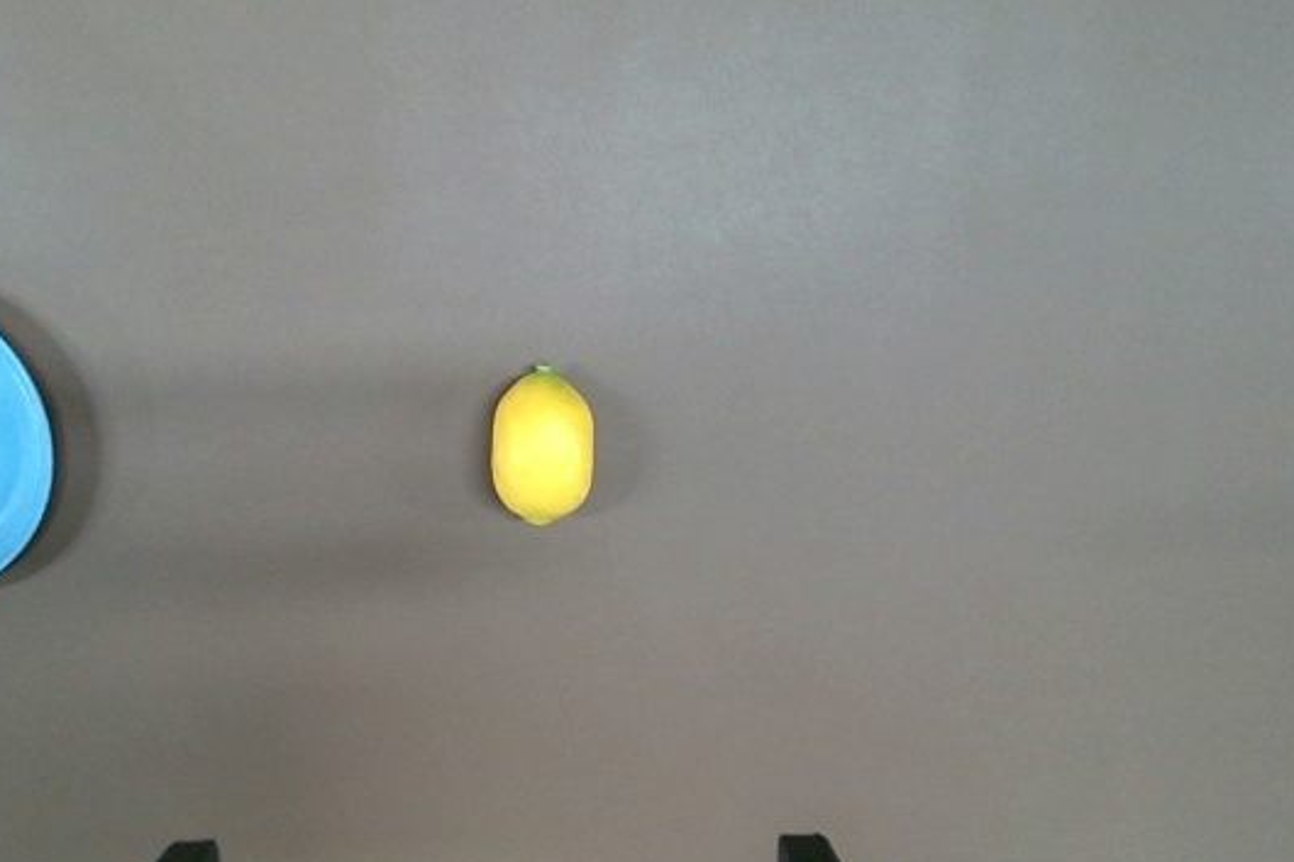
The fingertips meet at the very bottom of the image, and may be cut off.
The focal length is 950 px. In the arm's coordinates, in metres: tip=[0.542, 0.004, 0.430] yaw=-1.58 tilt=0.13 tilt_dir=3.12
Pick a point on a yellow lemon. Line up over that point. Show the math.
Yellow lemon: pixel (540, 460)
Going straight down, the gripper lands at: (539, 451)
Offset right in the picture ≈ 0.001 m
Offset up in the picture ≈ -0.005 m
Picture right, in the arm's axes = (cos(yaw), sin(yaw)) = (cos(-1.58), sin(-1.58)) = (-0.009, -1.000)
Picture up, in the arm's axes = (-sin(yaw), cos(yaw)) = (1.000, -0.009)
Move = offset right × picture right + offset up × picture up = 0.001 × (-0.009, -1.000) + (-0.005) × (1.000, -0.009) = (-0.005, -0.001) m
Goal = tip + move = (0.542, 0.004) + (-0.005, -0.001) = (0.537, 0.003) m
Length of the move = √((-0.005)² + (-0.001)²) = 0.005 m
Lined up already (within 0.02 m)? 0.005 < 0.02, so yes
